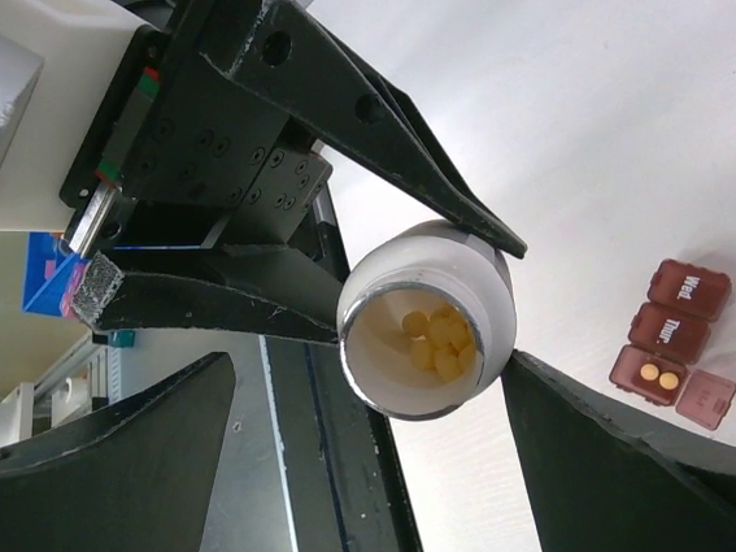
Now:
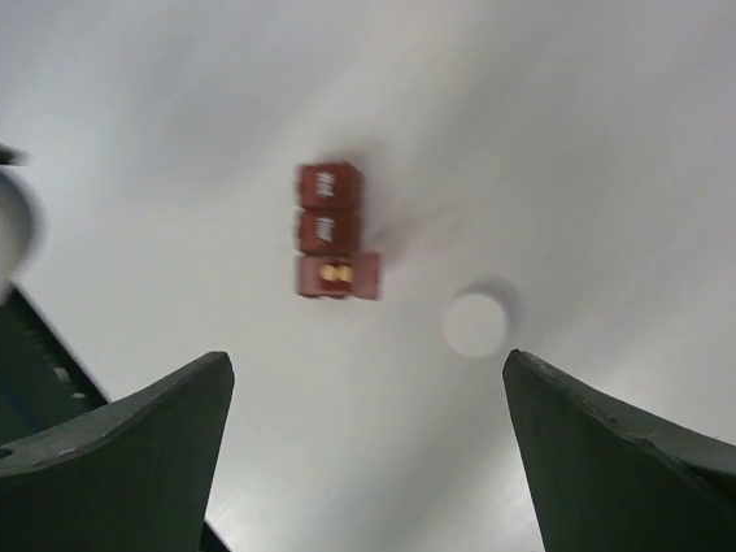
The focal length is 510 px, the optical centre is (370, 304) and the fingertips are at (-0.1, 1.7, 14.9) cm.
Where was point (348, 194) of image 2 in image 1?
[711, 305]
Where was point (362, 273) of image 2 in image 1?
[698, 393]
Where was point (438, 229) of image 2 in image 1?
out of view
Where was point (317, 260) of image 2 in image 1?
[642, 355]
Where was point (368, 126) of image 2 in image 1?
out of view
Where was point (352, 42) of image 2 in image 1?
out of view
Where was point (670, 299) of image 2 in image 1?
out of view
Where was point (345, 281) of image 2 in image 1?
[665, 388]
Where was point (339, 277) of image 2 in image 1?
[659, 380]
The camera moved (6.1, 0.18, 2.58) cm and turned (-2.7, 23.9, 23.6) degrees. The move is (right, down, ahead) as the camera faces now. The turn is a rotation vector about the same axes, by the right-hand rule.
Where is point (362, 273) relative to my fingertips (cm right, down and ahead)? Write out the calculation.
Same point in image 1: (698, 393)
Lens distortion: small
Without the rotation = (698, 393) rotated by (2.7, -23.9, -23.6) degrees = (456, 279)
Disparity in x = 456 - 362 = 94 px
Pixels from centre = 456 - 370 = 86 px
Depth = (focal length · move right - pixels from centre · move ahead) / disparity = (510 · 6.1 - 86 · 2.58) / 94 = (3111 - 221.88) / 94 = 2889.12 / 94 = 30.7 cm
Right of the camera = (x - centre x) · depth / focal length = (362 - 370) · 30.7 / 510 = -0.5 cm
Down from the camera = (y - centre y) · depth / focal length = (273 - 304) · 30.7 / 510 = -1.9 cm
From the fingertips = (right, down, depth) - fingertips = (-0.5, -1.9, 30.7) - (-0.1, 1.7, 14.9) = (-0.4, -3.6, 15.8) cm
Is that point where the fingertips would close? no
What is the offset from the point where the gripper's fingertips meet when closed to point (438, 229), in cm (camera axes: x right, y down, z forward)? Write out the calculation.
Same point in image 1: out of view, so can't triangulate
Depth ≈ 32.1 cm
Right of the camera = (x - centre x) · depth / focal length = (438 - 370) · 32.1 / 510 = 4.3 cm
Down from the camera = (y - centre y) · depth / focal length = (229 - 304) · 32.1 / 510 = -4.7 cm
From the fingertips = (right, down, depth) - fingertips = (4.3, -4.7, 32.1) - (-0.1, 1.7, 14.9) = (4.4, -6.4, 17.2) cm
Is that point where the fingertips would close? no
